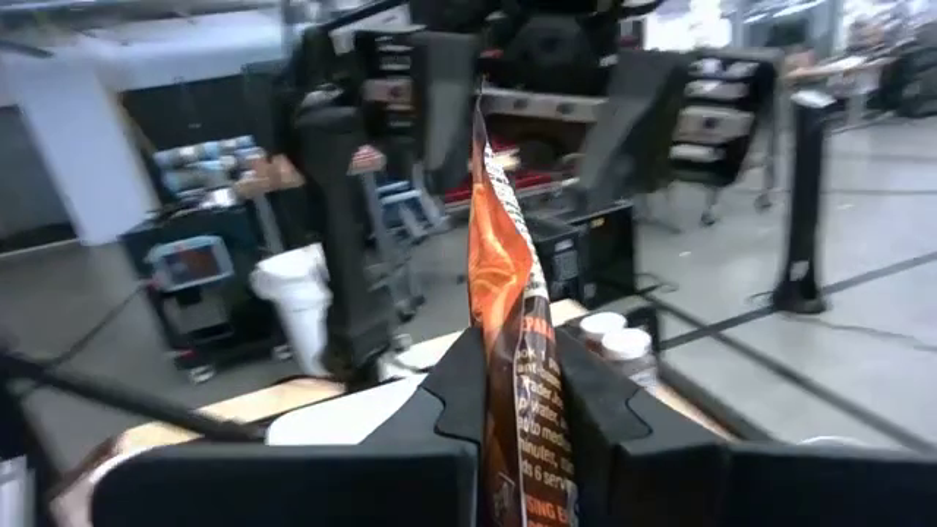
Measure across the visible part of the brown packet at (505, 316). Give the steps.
Real size ≈ 1.7 cm
Endpoints: (472, 319), (550, 314)
Size in pixels = √((550 − 472)² + (319 − 314)²) = 78 px
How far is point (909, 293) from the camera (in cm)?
222.4
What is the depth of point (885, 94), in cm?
470.8
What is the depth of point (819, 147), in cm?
203.3
